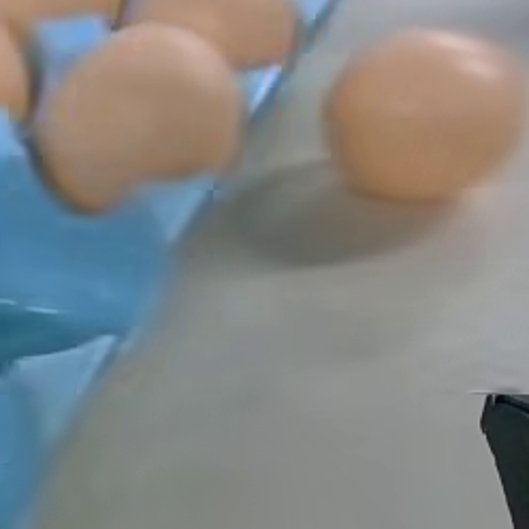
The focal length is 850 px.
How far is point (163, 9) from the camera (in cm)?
19.8
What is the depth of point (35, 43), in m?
0.20
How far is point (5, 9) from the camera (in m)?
0.20
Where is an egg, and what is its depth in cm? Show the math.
Position in the image: (427, 109)
Endpoints: (427, 30), (427, 201)
Size in pixels = 201 − 30 = 171 px
True size ≈ 3.8 cm
Depth = focal length × true size / size in pixels = 850 × 3.8 / 171 = 18.9 cm
